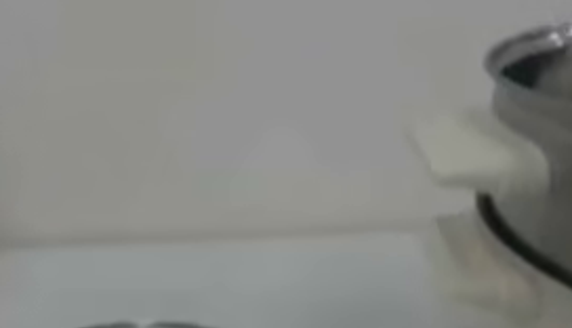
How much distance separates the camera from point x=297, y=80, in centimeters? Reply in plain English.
The camera is 64.2 centimetres from point x=297, y=80.
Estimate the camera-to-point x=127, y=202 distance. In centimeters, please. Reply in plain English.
68.6 centimetres, roughly.
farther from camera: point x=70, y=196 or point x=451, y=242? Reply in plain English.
Point x=70, y=196.
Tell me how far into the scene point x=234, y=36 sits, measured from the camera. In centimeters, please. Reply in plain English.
Looks like 63.0 centimetres.
